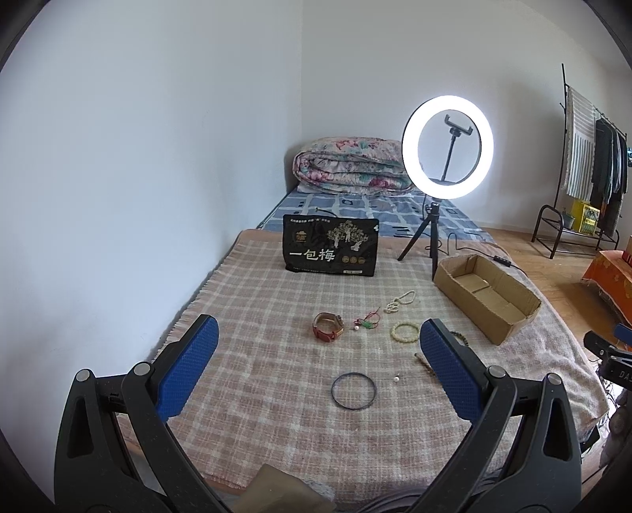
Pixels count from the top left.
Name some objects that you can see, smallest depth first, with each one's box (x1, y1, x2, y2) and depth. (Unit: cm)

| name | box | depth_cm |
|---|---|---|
| ring light | [402, 95, 494, 200] | 44.6 |
| red watch | [312, 313, 344, 343] | 45.1 |
| red string bracelet | [354, 307, 381, 329] | 46.9 |
| cardboard box | [434, 255, 541, 345] | 47.2 |
| black snack bag | [283, 214, 379, 276] | 61.1 |
| floral quilt | [293, 137, 413, 197] | 131.2 |

